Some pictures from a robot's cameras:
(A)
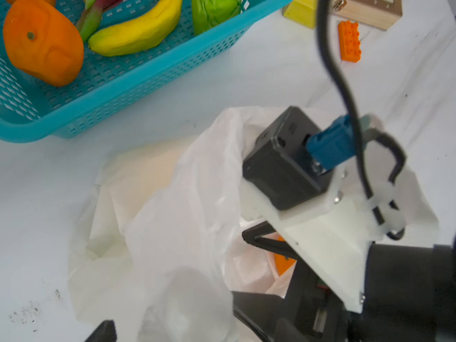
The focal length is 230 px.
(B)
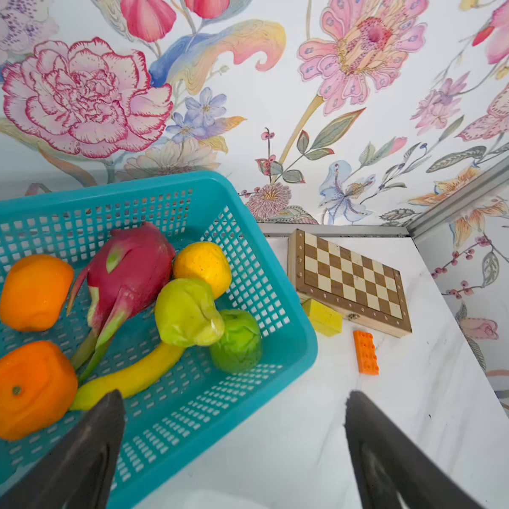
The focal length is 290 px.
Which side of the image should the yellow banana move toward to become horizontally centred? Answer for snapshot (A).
right
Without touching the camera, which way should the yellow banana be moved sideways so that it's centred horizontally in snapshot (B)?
right
